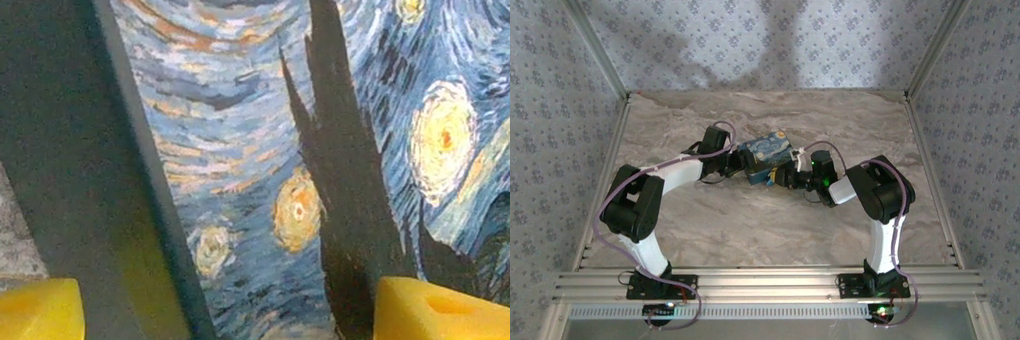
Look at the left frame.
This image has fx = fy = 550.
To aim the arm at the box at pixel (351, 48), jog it 1.8 cm right and 4.4 cm up.
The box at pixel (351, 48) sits 8.1 cm from the camera.
